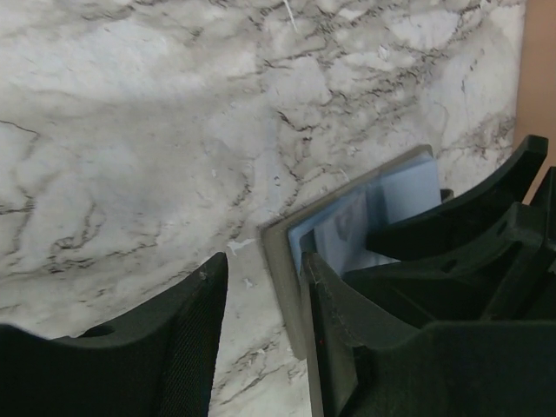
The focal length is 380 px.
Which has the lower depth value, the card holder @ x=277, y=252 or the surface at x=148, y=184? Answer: the surface at x=148, y=184
